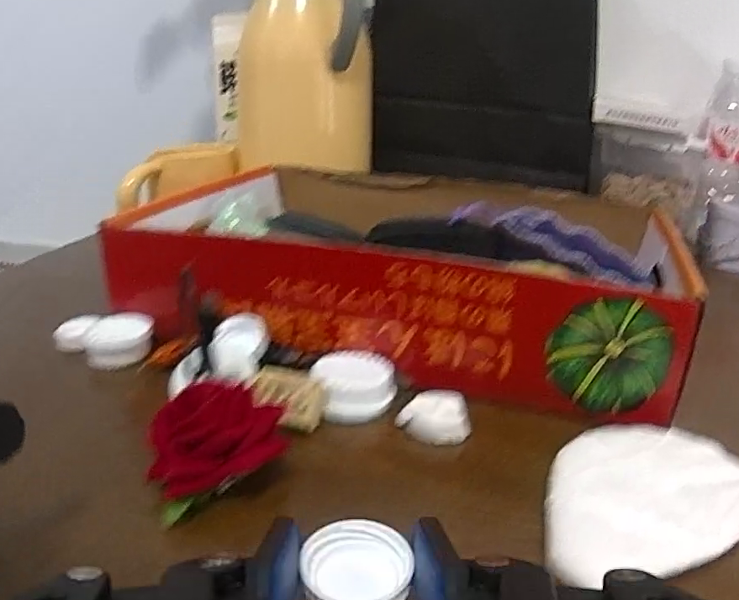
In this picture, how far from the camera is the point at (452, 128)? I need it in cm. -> 67.8 cm
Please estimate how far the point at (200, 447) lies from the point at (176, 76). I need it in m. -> 0.858 m
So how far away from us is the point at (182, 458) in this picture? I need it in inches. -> 8.6 in
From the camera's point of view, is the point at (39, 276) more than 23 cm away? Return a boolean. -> True
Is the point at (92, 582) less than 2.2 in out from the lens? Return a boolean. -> False
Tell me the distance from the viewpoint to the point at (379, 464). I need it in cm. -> 25.4 cm
